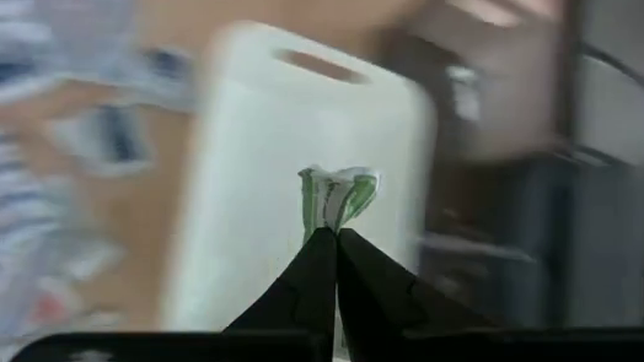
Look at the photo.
<question>Can you tell if the small greenish packet located at (337, 194) is closer to the camera than the surface at (263, 80)?</question>
<answer>Yep.</answer>
<question>What's the depth to the surface at (493, 5)? Use centimetres. Use a full sentence.</question>
<answer>From the lens, the surface at (493, 5) is about 33.8 cm away.</answer>
<question>Of the surface at (7, 205) and the surface at (226, 323), which one is farther from the camera? Use a full sentence.</question>
<answer>Ranking the surface at (226, 323) and the surface at (7, 205) by depth, the farther comes out as the surface at (226, 323).</answer>
<question>How far does the camera sit from the surface at (588, 273)? Use centimetres. Tell me briefly.</question>
<answer>The camera depth at the surface at (588, 273) is 43.0 cm.</answer>
<question>What distance separates the surface at (477, 26) from the camera? Use centimetres. Use a full sentence.</question>
<answer>The surface at (477, 26) has a depth from the camera of 36.3 cm.</answer>
<question>Is the surface at (84, 329) more distant from the camera than 30 cm?</question>
<answer>Nope.</answer>
